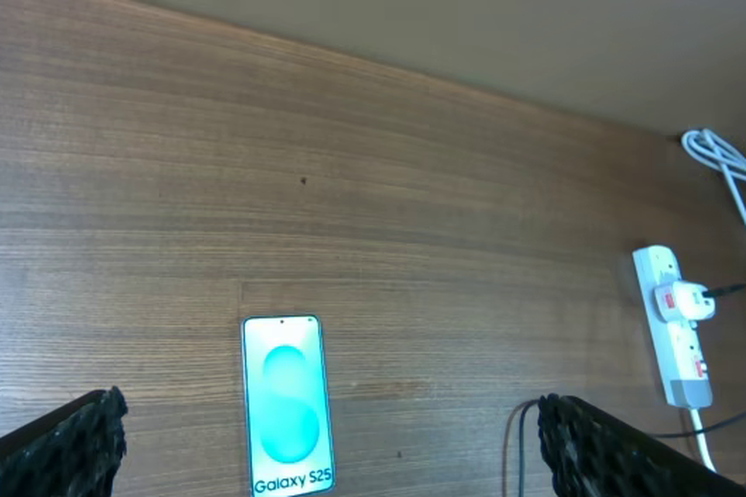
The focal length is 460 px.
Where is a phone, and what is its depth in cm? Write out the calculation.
Location: (285, 368)
Opposite edges: (246, 410), (328, 404)
Apparent size = √((328 - 246)² + (410 - 404)²) = 82 px
Actual size ≈ 6.9 cm
Depth = focal length × actual size / apparent size = 460 × 6.9 / 82 = 38.7 cm
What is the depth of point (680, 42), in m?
0.546
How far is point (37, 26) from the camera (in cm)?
40.4
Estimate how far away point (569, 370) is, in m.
0.512
